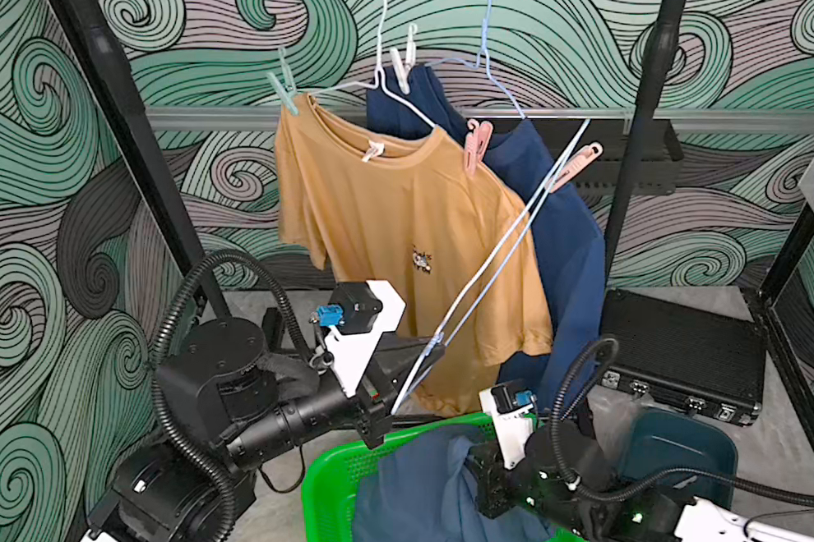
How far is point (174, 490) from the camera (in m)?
0.41
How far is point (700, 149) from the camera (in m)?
1.03
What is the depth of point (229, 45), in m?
0.88
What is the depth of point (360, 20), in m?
0.87
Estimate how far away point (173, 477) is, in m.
0.41
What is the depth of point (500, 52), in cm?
90.2
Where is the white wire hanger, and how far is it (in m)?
(381, 82), 0.629 m
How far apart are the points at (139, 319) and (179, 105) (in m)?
0.38
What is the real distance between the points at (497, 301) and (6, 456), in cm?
64.3
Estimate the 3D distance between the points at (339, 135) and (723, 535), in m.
0.60
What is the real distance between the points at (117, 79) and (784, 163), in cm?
102.4
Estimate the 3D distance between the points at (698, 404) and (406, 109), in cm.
69.2
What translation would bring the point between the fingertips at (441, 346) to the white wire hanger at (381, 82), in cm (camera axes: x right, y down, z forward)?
-6.5, -27.7, 7.9
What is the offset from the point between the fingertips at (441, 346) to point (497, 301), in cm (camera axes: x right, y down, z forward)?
6.1, -5.1, 15.4
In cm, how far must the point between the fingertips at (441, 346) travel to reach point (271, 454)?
17.5
